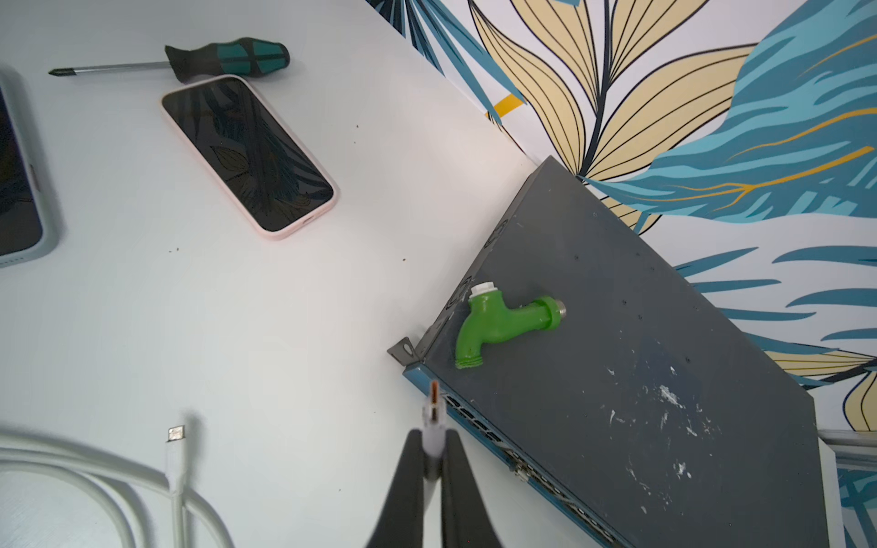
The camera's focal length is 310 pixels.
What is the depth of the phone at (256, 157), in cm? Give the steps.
Physical span: about 15.5 cm
Edge pixels: (197, 83), (308, 222)
Apparent span = sqrt((308 - 197)^2 + (222 - 83)^2) = 178 px
Distance from the camera = focal length * physical span / apparent span = 310 * 15.5 / 178 = 27.0 cm
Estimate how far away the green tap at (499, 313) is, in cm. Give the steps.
Physical span: about 4.5 cm
Edge pixels: (484, 283), (511, 338)
Apparent span = sqrt((511 - 484)^2 + (338 - 283)^2) = 61 px
Distance from the camera = focal length * physical span / apparent span = 310 * 4.5 / 61 = 22.9 cm
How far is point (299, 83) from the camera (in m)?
0.329
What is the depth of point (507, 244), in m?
0.294
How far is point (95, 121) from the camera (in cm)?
24.2
